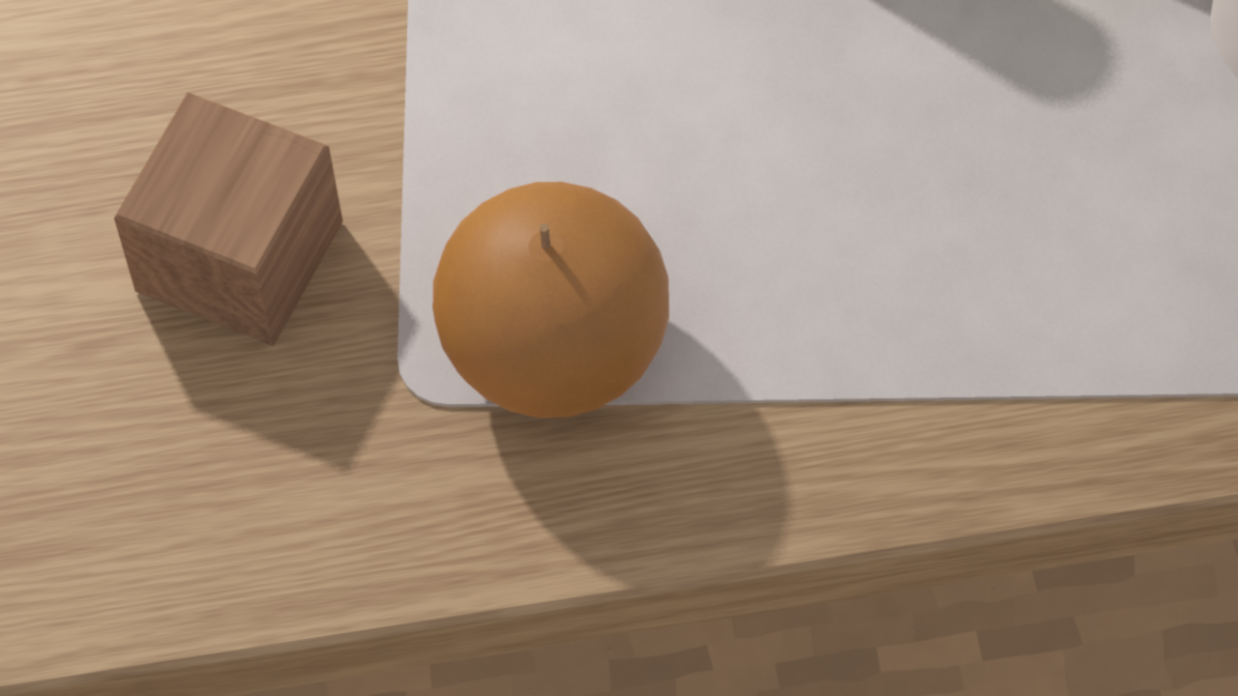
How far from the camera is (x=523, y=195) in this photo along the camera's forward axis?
43.41 inches

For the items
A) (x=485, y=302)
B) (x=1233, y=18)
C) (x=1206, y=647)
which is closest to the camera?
(x=485, y=302)

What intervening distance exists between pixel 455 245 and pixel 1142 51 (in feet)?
0.735

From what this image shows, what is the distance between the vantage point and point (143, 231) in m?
1.118

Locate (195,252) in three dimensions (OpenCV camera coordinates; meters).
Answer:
(-0.118, -0.027, 1.115)

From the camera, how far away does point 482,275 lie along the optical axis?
109.1 cm

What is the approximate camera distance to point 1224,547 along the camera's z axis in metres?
1.800

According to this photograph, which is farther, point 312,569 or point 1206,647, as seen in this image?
point 1206,647

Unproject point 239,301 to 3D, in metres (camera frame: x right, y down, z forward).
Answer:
(-0.107, -0.013, 1.131)

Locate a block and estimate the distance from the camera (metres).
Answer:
(229, 218), 1.117 metres

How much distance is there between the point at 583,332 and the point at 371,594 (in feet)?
0.319

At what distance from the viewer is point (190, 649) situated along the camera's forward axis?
1105mm

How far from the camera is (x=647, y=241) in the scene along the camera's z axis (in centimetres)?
110.6

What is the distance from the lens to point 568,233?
1.091 metres

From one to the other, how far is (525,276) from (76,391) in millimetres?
146

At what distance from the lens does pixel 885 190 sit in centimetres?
116.4

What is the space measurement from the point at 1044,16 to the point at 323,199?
22.4cm
